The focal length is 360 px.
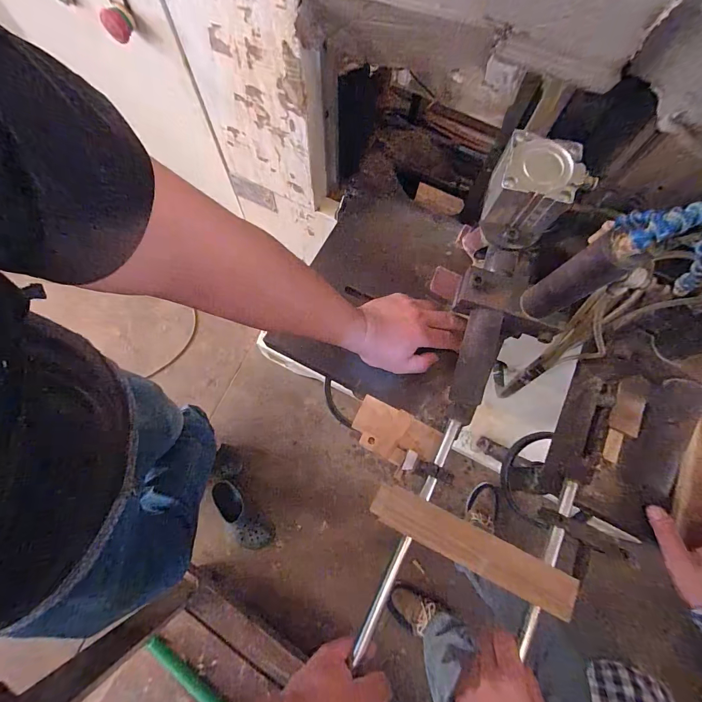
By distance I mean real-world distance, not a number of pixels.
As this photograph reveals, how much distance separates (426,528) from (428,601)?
91.5 cm

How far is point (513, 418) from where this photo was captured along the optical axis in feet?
3.44

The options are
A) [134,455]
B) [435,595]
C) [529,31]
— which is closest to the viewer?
[529,31]

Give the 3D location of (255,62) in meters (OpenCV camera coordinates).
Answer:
(-0.123, -0.371, 0.463)

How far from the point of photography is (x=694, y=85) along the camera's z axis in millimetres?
338

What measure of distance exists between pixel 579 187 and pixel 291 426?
1.14 meters

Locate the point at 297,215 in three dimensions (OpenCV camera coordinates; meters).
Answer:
(-0.108, -0.275, 0.728)

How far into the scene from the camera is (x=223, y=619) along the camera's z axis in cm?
102.5

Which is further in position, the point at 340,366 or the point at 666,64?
the point at 340,366

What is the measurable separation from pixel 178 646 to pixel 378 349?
1.06 metres

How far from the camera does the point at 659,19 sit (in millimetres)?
286

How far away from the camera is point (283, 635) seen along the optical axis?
1.01 m

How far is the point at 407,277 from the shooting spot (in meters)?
0.55

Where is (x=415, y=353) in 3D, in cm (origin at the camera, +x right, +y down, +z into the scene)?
(8.7, 0.4, 48.8)

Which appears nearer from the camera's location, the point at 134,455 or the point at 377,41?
the point at 377,41

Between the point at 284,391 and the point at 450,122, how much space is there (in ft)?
3.31

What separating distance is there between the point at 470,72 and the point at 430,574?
1.31 meters

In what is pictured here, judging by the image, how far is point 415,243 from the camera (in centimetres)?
57.1

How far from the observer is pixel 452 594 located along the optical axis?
1.15 meters

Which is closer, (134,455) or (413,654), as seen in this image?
(134,455)

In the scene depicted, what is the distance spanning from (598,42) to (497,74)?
1.32 m

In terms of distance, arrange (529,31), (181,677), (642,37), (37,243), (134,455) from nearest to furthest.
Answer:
(37,243) → (642,37) → (529,31) → (134,455) → (181,677)

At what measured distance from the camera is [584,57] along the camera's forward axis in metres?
0.35
